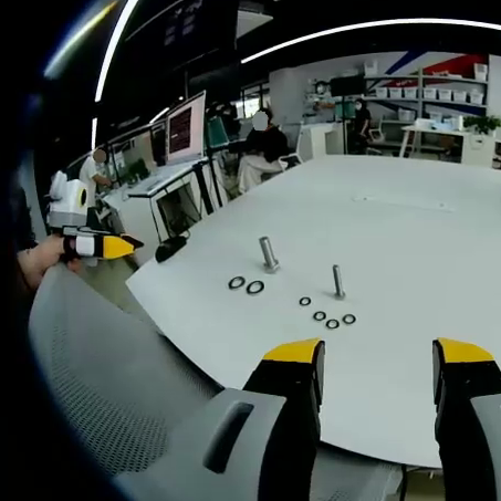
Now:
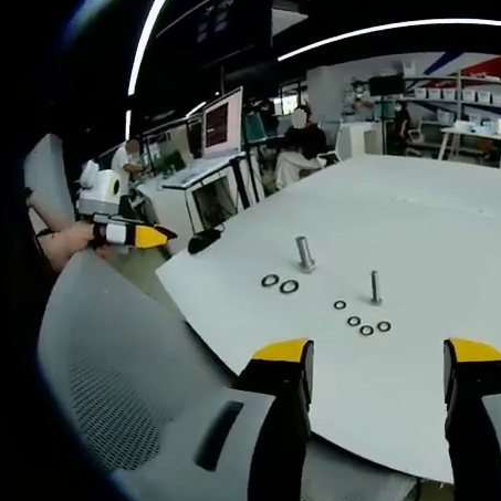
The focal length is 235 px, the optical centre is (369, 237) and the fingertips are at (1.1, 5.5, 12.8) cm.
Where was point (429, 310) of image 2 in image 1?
[394, 301]
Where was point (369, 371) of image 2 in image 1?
[339, 363]
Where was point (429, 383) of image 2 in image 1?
[401, 372]
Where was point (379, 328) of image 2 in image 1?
[345, 321]
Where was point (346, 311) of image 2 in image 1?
[311, 307]
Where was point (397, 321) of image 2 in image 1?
[362, 313]
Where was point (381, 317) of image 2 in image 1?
[345, 311]
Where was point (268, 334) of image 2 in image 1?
[238, 336]
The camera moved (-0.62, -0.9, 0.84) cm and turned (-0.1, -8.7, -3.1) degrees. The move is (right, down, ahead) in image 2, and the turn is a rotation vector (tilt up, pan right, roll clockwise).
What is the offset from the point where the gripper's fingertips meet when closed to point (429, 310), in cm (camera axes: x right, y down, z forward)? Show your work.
Match in image 1: (394, 301)
Lens distortion: small
Without the rotation = (394, 301) rotated by (0.1, 8.7, 3.1) degrees = (427, 305)
Parallax in y = 305 - 310 = -5 px, too small to triangulate
Estimated depth: about 33.4 cm
Right of the camera: about 9.1 cm
Down from the camera: about 10.9 cm
From the fingertips = (right, down, depth) - fingertips = (9.1, 10.9, 33.4) - (1.1, 5.5, 12.8) = (8.0, 5.4, 20.6) cm
Between the fingers? no
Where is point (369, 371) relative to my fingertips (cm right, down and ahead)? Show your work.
Match in image 1: (339, 363)
Lens distortion: too large to triangulate
Estimated depth: about 25.6 cm
Right of the camera: about 0.1 cm
Down from the camera: about 16.5 cm
From the fingertips = (right, down, depth) - fingertips = (0.1, 16.5, 25.6) - (1.1, 5.5, 12.8) = (-1.0, 11.0, 12.8) cm
Between the fingers? no
